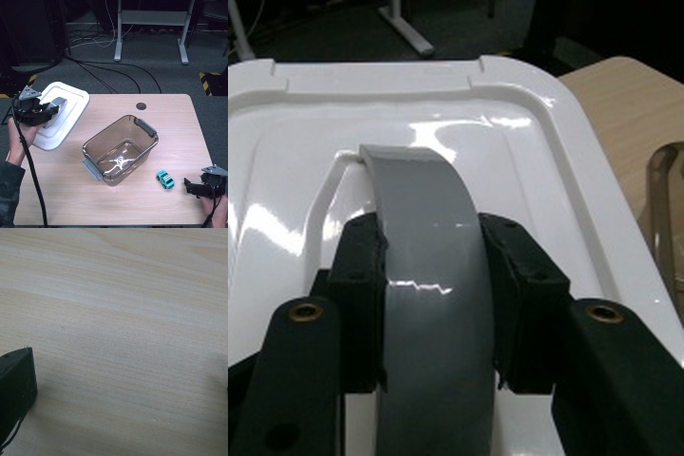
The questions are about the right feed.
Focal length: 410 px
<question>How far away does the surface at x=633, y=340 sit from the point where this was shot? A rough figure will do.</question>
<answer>70 mm</answer>
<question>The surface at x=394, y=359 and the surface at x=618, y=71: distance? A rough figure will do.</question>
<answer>662 mm</answer>
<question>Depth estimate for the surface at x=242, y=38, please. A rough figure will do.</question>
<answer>1704 mm</answer>
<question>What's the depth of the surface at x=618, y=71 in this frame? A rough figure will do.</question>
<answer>640 mm</answer>
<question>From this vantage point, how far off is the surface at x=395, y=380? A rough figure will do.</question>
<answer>80 mm</answer>
